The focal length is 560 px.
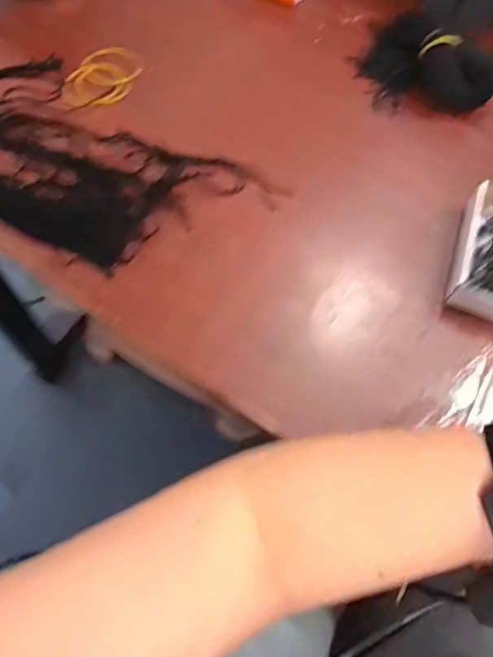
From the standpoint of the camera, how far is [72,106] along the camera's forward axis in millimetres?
449

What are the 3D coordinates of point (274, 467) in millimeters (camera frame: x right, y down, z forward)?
(13, 61, 280)

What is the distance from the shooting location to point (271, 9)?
534mm

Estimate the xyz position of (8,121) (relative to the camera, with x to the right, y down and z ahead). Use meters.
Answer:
(-0.194, -0.172, 0.440)

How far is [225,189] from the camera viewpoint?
16.69 inches

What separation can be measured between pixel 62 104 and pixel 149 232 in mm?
151

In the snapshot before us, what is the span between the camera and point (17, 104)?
44.8 centimetres

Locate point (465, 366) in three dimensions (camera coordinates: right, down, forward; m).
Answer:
(0.145, 0.021, 0.381)

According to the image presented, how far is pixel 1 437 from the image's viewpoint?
3.581 feet

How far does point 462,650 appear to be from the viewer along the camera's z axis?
0.555 metres

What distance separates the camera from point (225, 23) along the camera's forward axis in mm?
523

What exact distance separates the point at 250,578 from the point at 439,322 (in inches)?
8.62

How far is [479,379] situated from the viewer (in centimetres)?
37.6

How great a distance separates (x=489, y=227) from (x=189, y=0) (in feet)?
1.220

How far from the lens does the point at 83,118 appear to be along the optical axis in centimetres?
44.8
